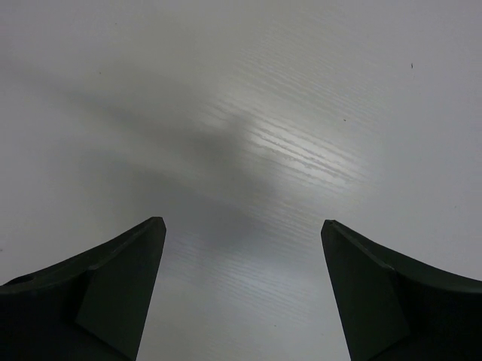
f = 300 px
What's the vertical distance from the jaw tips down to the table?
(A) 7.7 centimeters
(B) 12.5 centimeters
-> (A) 7.7 centimeters
